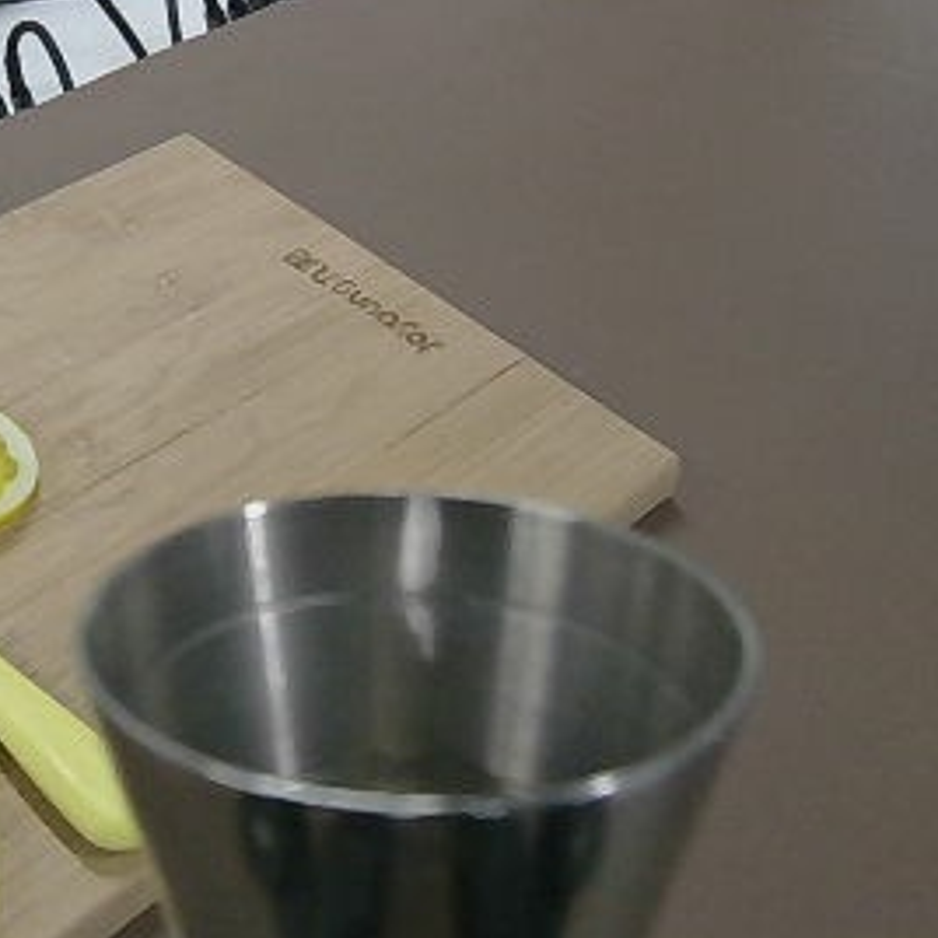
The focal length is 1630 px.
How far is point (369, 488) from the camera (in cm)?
49.2
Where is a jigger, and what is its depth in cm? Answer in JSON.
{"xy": [418, 733], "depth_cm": 16.9}
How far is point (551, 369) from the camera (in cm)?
56.8
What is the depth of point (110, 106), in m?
0.677
